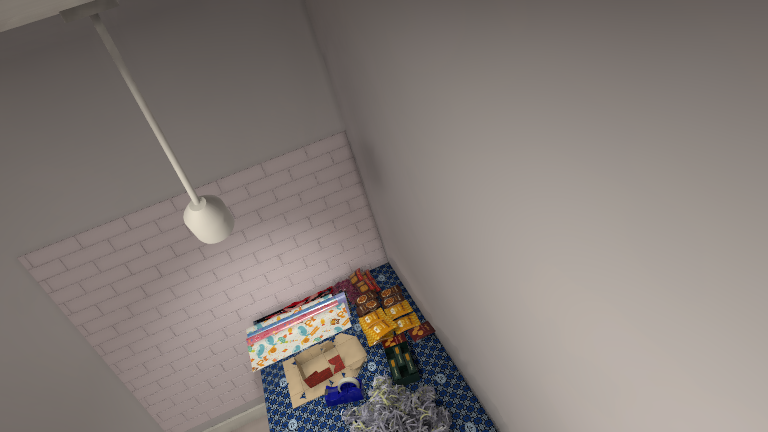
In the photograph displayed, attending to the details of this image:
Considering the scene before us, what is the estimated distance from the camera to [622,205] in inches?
24.00

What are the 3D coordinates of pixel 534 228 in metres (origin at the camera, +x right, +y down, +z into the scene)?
(0.275, 0.023, 0.874)

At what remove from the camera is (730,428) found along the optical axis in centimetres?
58.5

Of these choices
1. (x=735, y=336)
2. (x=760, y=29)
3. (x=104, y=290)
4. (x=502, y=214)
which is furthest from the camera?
(x=104, y=290)

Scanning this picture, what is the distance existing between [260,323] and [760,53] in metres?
2.67

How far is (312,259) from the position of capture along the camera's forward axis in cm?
275.1

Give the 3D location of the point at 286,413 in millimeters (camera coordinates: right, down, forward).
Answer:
(-446, 904, 2187)

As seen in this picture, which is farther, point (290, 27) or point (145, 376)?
point (145, 376)

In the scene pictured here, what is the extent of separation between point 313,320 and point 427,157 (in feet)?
5.20

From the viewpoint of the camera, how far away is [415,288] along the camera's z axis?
2428 mm

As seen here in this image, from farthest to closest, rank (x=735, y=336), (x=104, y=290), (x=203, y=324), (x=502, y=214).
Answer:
(x=203, y=324)
(x=104, y=290)
(x=502, y=214)
(x=735, y=336)

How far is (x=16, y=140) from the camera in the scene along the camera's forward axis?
2.02m

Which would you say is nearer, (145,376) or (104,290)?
(104,290)

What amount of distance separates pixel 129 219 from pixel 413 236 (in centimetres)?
140.4

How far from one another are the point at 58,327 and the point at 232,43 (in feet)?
5.55

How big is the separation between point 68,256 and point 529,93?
2.38 metres

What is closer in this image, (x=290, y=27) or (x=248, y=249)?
(x=290, y=27)

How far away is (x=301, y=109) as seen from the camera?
2.36 metres

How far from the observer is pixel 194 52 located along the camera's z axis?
2100 millimetres

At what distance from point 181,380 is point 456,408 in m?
1.72

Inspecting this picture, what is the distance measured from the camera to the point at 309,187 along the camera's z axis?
100.41 inches

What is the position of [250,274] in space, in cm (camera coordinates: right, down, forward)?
(-74.4, 32.6, 266.2)

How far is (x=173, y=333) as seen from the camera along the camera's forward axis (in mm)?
2667
